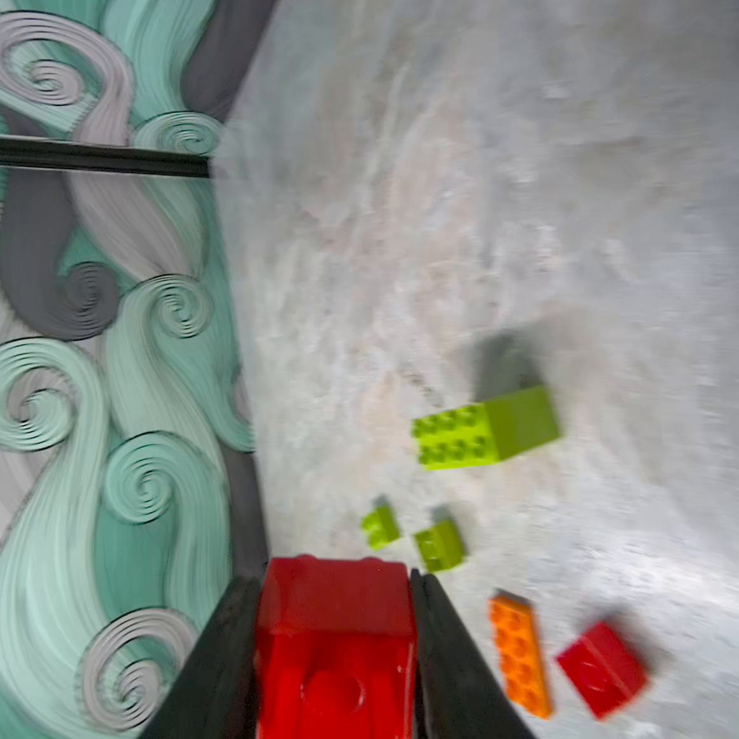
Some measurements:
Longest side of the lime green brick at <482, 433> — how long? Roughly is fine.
78mm

